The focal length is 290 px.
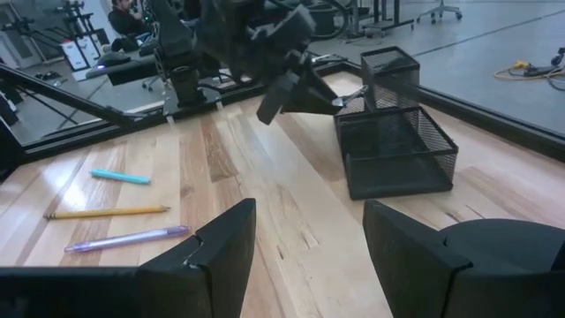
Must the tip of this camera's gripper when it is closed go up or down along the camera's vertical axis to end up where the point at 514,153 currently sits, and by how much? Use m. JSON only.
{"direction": "up", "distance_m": 0.027}

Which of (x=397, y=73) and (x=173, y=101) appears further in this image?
(x=173, y=101)

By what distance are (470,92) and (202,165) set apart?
2.609 meters

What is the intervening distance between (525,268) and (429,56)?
3.632 metres

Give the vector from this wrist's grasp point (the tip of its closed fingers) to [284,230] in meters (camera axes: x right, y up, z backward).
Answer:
(-0.009, -0.052, -0.182)

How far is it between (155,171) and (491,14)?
17.071 ft

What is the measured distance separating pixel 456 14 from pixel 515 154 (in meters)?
5.205

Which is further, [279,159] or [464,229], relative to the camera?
[279,159]

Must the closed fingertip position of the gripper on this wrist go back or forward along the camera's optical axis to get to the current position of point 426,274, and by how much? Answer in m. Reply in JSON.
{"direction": "back", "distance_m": 0.042}

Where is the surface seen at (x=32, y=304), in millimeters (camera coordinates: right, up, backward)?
(-32, -18, -36)

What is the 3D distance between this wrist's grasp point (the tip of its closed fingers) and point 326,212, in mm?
199

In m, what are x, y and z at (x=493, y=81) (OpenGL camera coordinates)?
(1.811, 0.677, -2.438)

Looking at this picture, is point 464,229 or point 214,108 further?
point 214,108

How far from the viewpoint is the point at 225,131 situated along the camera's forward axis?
0.522 metres

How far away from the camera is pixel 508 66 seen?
262.5cm

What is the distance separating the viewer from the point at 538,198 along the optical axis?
10.44 inches

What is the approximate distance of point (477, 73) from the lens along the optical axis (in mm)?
2614

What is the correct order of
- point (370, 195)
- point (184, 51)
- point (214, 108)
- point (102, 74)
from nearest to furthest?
1. point (370, 195)
2. point (184, 51)
3. point (214, 108)
4. point (102, 74)

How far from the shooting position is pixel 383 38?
159.00 inches

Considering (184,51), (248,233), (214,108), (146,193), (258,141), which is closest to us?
(248,233)

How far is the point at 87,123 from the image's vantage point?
651 millimetres

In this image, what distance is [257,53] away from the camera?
35.8 cm

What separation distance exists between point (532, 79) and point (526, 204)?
9.372 ft

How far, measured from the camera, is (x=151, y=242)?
31.3 cm

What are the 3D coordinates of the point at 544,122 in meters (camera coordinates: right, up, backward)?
(1.682, 0.246, -1.828)

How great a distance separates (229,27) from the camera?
1.075 feet

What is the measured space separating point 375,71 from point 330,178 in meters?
0.148
